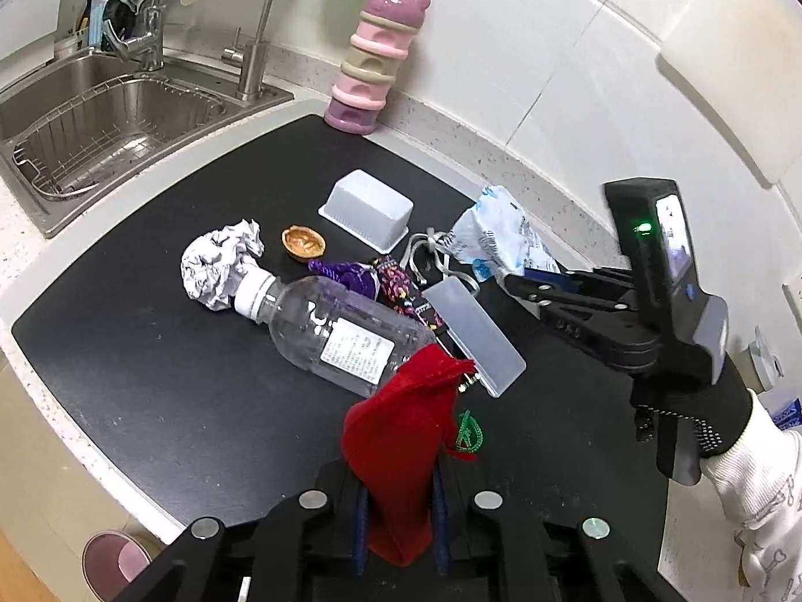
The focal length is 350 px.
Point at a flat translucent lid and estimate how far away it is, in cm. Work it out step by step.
Pixel: (477, 336)
Edges: (439, 282), (511, 383)
Span in pixels = sqrt((511 - 439)^2 + (383 - 282)^2) = 124 px
True span: about 10.7 cm
Distance from the camera = focal length * true span / span in pixels = 350 * 10.7 / 124 = 30.2 cm
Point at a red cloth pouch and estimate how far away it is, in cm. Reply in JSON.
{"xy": [402, 434], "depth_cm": 8.9}
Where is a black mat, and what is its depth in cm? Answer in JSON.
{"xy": [167, 377], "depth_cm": 19.7}
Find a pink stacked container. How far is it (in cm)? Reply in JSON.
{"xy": [373, 72], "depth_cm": 33.5}
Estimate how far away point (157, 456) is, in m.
0.172
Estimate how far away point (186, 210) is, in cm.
26.2
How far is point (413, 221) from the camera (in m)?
0.357
